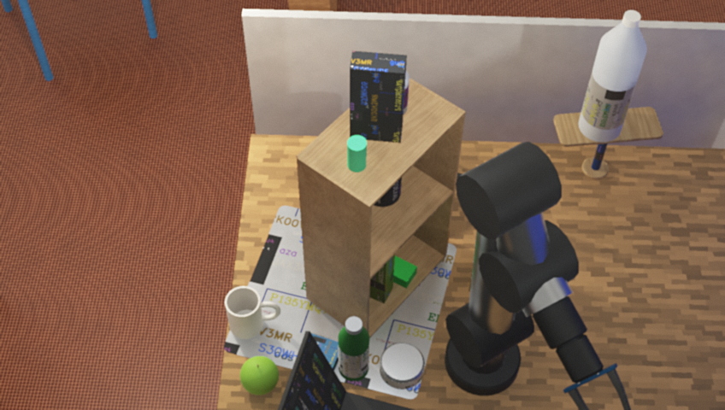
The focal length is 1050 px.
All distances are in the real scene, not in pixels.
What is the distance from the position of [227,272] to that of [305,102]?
2.645ft

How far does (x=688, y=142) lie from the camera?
8.163 ft

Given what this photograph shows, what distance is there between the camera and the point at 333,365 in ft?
6.480

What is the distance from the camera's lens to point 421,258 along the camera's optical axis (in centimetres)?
214.0

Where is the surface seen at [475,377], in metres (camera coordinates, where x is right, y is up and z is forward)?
(0.211, -0.323, 1.952)

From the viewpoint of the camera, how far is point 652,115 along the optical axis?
2182 mm

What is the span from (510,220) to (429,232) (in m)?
0.588

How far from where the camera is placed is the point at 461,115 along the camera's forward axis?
1780 mm

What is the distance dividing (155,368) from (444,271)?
3.559ft

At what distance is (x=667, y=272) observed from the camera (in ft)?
6.998

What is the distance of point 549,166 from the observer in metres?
1.554

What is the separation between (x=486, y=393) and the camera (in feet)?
6.414

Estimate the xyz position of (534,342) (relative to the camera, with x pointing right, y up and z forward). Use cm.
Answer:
(33.5, -26.8, 203.5)

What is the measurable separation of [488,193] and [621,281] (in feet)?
2.330

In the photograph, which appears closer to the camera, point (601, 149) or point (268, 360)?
point (268, 360)

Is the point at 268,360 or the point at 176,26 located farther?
the point at 176,26

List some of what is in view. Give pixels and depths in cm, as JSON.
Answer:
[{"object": "can", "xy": [402, 366], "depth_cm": 196.4}, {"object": "cylinder", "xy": [356, 154], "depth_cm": 166.8}]

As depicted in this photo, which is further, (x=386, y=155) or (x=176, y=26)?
(x=176, y=26)
